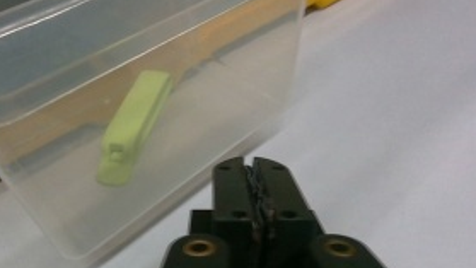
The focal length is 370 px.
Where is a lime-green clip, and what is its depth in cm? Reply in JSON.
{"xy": [137, 115], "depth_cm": 10.5}
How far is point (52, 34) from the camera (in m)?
0.067
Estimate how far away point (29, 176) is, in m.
0.091
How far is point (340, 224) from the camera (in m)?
0.153
